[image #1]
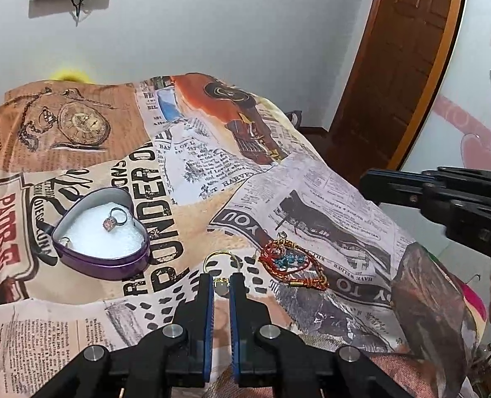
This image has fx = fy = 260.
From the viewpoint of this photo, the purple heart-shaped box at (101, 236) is 22.6 centimetres away.
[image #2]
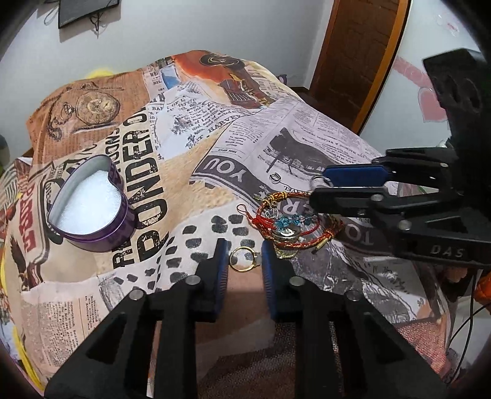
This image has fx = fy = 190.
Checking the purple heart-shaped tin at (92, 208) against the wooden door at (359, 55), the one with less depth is the purple heart-shaped tin.
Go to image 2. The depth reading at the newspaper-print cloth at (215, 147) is 19.3 centimetres.
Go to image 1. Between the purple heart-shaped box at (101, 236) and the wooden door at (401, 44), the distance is 217.7 centimetres.
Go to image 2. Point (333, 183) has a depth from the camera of 14.6 centimetres.
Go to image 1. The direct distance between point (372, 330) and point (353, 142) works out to 210.8 centimetres.
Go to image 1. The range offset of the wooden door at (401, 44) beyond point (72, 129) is 97.7 centimetres.
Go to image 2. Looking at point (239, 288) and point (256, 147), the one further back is point (256, 147).
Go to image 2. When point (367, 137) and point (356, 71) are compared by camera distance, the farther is point (356, 71).
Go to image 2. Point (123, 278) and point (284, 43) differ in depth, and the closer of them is point (123, 278).
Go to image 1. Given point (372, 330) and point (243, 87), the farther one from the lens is point (243, 87).
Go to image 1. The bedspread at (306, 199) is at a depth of 37.2 centimetres.
